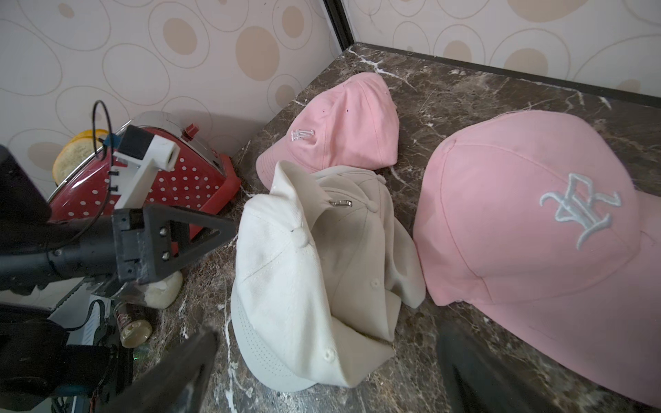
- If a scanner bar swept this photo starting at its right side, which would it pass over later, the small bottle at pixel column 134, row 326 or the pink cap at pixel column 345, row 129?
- the small bottle
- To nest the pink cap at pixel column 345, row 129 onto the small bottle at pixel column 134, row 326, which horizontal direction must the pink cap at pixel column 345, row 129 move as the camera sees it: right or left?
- left
